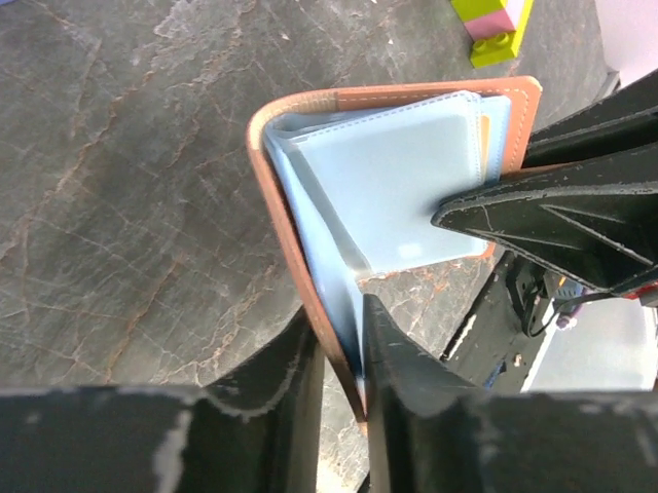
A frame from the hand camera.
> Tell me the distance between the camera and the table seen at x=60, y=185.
14.9 cm.
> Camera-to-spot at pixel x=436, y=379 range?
7.8 cm.
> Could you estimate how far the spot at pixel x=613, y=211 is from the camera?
14.9 cm.
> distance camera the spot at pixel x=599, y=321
55.0 cm.
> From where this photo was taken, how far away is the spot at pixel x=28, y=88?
14.1 cm.
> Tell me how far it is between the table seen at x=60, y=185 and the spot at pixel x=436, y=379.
13.5 cm.
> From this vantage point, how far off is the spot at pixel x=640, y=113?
13.6 cm.
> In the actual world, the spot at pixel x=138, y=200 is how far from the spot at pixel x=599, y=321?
57.8 cm.
